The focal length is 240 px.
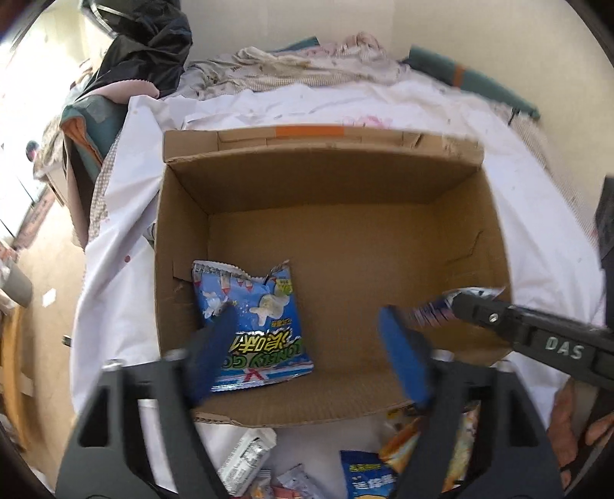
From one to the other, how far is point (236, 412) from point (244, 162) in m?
0.177

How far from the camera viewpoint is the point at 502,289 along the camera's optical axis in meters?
0.152

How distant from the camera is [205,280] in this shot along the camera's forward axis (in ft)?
0.576

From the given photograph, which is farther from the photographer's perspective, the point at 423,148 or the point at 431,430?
the point at 423,148

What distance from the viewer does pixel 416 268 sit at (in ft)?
0.813

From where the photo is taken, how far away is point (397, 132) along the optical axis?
1.056ft

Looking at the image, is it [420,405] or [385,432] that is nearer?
[420,405]

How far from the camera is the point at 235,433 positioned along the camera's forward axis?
16.0 cm

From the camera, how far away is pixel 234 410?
12.8cm

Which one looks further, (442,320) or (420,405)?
(442,320)

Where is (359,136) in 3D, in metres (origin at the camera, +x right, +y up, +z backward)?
(0.076, 0.164, -0.320)

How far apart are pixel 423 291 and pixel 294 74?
0.795m

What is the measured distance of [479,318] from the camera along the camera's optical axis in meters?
0.118

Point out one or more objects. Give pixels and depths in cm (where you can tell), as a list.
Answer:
- blue snack bag [261, 307]: 17.8 cm
- open cardboard box [322, 154]: 16.3 cm
- small white packet [434, 311]: 18.4 cm
- black garment [150, 46]

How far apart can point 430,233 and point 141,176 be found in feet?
1.449

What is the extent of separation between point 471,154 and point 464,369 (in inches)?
8.68

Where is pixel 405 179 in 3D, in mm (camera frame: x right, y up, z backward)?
(93, 63, -206)

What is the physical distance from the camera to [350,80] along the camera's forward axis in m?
0.667
